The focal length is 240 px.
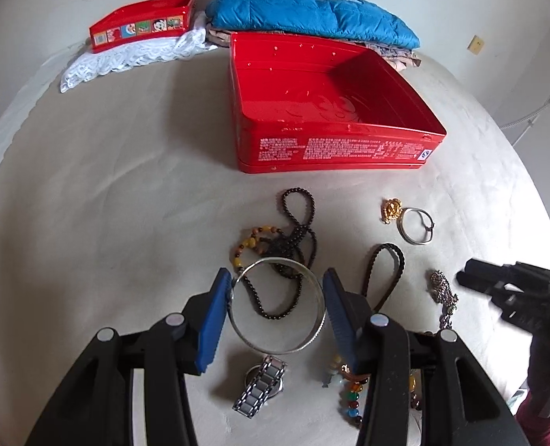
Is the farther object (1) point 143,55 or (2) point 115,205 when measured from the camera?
(1) point 143,55

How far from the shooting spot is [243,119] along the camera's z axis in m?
0.184

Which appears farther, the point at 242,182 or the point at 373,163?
the point at 373,163

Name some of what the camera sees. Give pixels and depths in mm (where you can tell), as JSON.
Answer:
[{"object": "gripped silver bangle", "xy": [276, 306]}, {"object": "bed", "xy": [119, 194], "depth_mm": 205}, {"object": "tin", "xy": [332, 115], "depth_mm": 303}]

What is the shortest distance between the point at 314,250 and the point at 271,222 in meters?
0.045

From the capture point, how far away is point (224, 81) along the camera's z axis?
30.9 centimetres

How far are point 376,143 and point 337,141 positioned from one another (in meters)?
0.047

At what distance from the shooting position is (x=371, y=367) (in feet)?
0.204

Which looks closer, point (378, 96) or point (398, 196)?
point (398, 196)

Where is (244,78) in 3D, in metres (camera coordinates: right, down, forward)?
(-0.046, -0.219, 0.320)

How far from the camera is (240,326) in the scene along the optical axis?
17.2cm

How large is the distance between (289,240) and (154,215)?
4.83 inches

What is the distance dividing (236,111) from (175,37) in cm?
32.5

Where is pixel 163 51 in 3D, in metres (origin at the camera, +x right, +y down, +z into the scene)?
(-0.203, -0.306, 0.323)

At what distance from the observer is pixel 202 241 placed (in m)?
0.198

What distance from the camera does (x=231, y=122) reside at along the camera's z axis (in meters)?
0.266

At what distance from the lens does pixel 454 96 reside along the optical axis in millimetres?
467

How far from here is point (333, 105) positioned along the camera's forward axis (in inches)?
12.42
